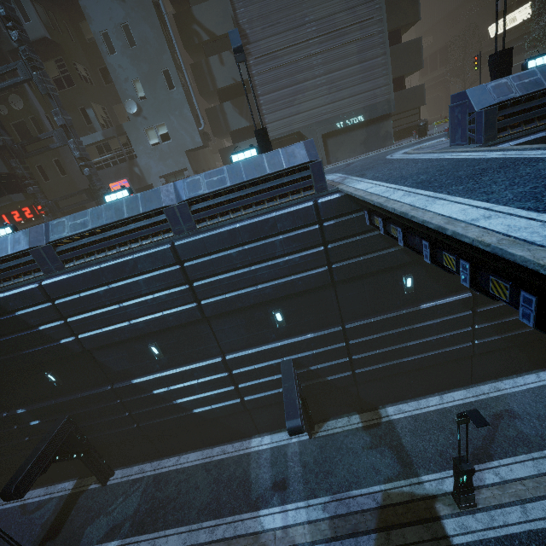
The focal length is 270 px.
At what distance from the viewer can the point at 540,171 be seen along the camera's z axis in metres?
5.65

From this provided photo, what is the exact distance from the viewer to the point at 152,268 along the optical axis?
1135 centimetres

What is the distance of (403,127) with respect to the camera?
73.4 ft

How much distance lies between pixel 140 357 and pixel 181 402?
3231 mm

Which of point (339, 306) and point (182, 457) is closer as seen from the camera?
point (339, 306)

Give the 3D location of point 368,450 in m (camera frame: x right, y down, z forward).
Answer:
(4.67, 8.61, 13.28)

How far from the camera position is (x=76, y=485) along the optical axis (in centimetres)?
1612

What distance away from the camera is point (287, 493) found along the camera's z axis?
12.6 metres

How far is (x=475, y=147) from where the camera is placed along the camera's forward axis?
10359 mm

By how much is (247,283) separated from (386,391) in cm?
978

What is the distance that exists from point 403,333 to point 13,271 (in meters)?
17.6

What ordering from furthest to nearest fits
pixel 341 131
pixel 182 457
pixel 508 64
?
1. pixel 341 131
2. pixel 182 457
3. pixel 508 64

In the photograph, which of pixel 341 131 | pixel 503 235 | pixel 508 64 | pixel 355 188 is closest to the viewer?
pixel 503 235

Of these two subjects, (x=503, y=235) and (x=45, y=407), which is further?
(x=45, y=407)

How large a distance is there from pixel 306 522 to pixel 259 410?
5.04m

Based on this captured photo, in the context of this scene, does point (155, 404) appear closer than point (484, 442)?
No

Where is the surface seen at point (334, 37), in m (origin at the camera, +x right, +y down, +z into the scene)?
(3.97, -15.09, 17.53)

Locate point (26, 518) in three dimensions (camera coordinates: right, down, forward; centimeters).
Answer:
(-1364, 1359, 1512)

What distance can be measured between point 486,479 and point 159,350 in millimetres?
15020

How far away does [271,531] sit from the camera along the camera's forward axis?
11516 mm

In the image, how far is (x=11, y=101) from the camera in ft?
63.8

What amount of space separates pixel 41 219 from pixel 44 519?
20857 millimetres

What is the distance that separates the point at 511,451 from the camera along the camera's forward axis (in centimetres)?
1162
